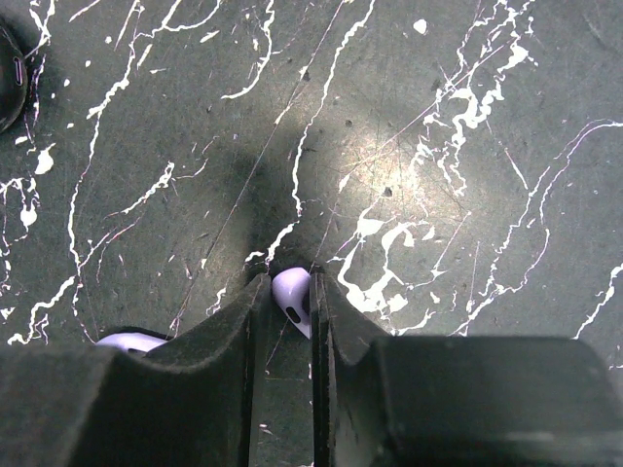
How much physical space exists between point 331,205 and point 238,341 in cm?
7.8

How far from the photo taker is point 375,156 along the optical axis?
0.472 feet

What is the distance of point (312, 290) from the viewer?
123 millimetres

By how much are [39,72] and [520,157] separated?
0.180 meters

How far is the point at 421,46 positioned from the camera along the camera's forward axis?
0.448 feet

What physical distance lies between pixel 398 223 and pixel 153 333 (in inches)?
4.28

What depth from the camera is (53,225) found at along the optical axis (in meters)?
0.147

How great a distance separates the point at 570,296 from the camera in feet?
0.514

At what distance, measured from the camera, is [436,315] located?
0.157 m

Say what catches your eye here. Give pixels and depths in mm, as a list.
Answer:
- lavender earbud (292, 298): 146 mm

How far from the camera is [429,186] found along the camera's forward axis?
0.481 feet

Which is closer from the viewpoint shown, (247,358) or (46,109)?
(247,358)

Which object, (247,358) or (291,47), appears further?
(291,47)

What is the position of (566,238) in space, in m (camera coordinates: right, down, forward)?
(0.102, 0.001, 0.152)

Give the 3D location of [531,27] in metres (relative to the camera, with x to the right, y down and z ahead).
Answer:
(0.078, -0.075, 0.136)

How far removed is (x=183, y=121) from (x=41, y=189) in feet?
0.200

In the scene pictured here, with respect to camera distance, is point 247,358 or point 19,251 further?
point 19,251

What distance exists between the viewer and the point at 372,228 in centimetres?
14.9
